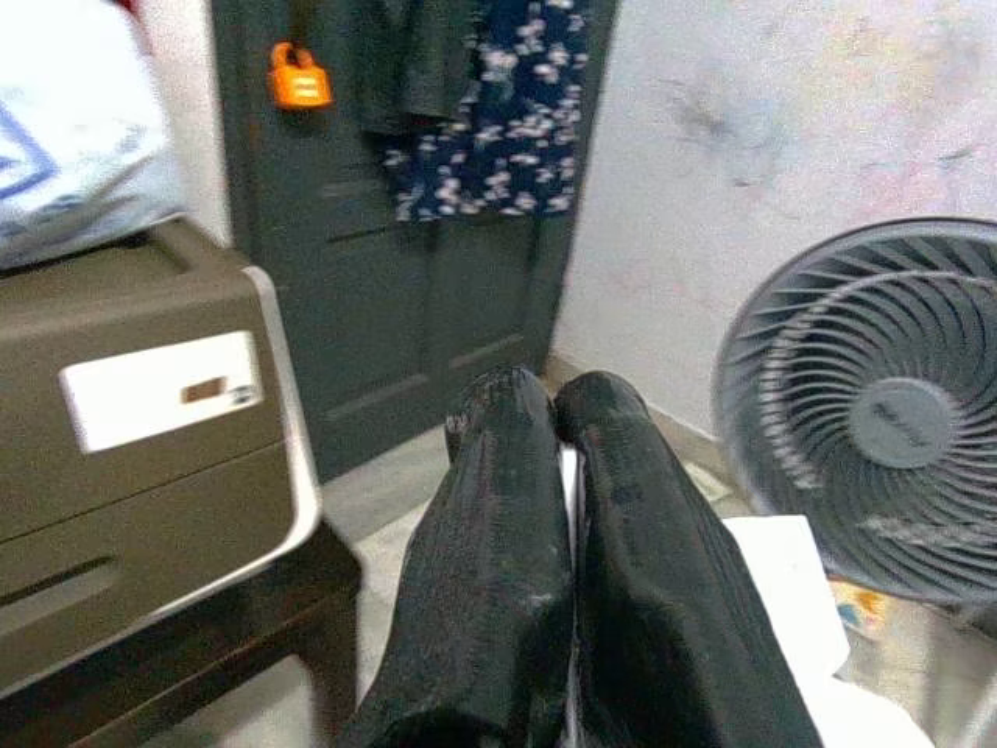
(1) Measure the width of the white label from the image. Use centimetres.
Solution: about 5.1 centimeters
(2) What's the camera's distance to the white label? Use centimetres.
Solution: about 36.9 centimeters
